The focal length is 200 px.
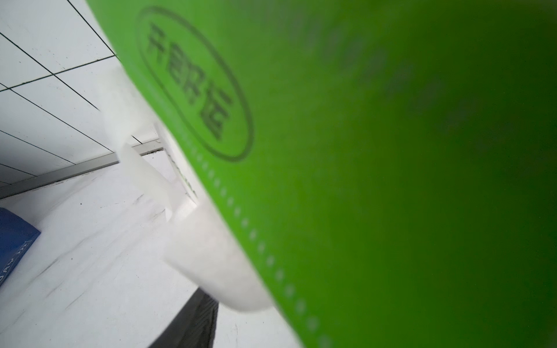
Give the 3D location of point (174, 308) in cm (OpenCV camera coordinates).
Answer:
(-12.4, 16.2, 25.1)

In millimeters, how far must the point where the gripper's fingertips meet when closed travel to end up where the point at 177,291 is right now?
226

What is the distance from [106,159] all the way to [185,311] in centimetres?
40.6

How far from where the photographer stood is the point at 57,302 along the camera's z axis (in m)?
0.270

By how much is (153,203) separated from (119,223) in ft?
0.192

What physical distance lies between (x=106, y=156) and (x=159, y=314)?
0.280 meters

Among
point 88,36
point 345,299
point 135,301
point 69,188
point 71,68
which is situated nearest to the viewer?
point 345,299

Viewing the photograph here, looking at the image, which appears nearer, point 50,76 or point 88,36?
point 88,36

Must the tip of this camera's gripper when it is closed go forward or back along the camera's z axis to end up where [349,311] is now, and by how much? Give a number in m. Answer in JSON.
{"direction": "back", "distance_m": 0.060}

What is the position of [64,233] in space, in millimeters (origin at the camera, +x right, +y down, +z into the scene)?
(-327, 88, 308)

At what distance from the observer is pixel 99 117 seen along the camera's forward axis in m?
0.296

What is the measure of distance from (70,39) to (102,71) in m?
0.037

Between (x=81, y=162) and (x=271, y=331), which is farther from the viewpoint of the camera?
(x=81, y=162)

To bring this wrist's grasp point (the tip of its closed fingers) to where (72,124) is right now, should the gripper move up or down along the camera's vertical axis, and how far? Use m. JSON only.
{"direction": "up", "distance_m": 0.121}

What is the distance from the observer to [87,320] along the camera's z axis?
0.844ft

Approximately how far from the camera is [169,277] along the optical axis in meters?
0.266

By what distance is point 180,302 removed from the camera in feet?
0.831

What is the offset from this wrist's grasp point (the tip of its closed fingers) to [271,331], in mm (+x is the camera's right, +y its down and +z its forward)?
(0, 124, 136)

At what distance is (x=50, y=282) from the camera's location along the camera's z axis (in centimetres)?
28.2

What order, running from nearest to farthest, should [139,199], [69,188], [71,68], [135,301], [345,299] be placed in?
[345,299]
[71,68]
[135,301]
[139,199]
[69,188]

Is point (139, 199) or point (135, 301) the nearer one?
point (135, 301)

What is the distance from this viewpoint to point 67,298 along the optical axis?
271mm

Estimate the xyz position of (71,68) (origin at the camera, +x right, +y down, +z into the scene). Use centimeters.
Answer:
(-23.9, -11.8, 23.3)

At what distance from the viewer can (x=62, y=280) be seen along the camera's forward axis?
0.921ft

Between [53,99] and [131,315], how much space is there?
11.24 inches

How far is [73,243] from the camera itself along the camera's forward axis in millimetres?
300

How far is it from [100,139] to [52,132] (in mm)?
55
